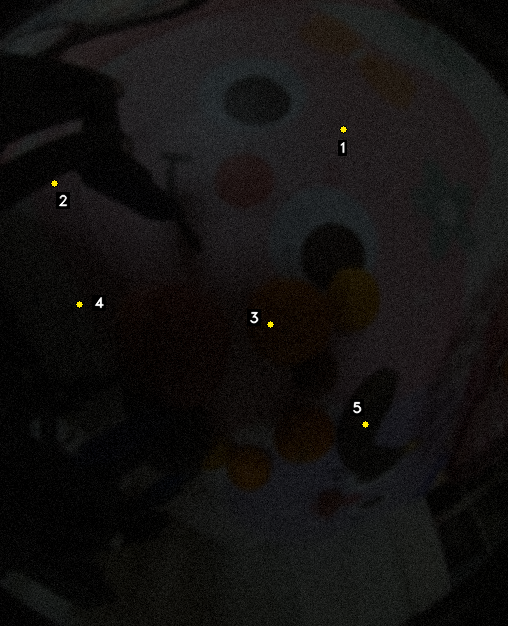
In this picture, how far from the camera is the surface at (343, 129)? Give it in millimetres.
108 millimetres.
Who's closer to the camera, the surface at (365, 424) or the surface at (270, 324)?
The surface at (270, 324).
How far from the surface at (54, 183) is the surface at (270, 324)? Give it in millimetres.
195 millimetres.
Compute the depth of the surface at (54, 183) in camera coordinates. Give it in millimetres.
126 millimetres.
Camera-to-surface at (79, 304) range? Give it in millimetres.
156 millimetres.
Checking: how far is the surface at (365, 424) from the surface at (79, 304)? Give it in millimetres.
233 millimetres.
